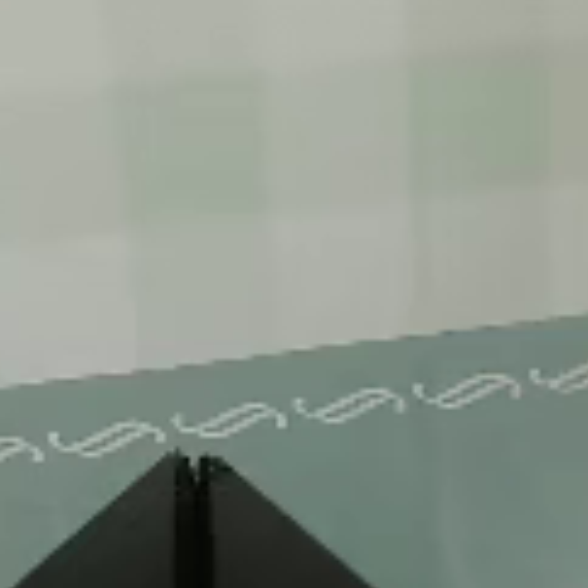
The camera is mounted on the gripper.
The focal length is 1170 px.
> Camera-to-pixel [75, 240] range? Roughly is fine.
Around 31 cm
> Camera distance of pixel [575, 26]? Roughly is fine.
Around 32 cm
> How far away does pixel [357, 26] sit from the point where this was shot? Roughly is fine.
Around 31 cm
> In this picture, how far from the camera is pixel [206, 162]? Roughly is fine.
Around 31 cm
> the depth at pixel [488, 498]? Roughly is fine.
Around 35 cm
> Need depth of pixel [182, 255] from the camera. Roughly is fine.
Around 32 cm
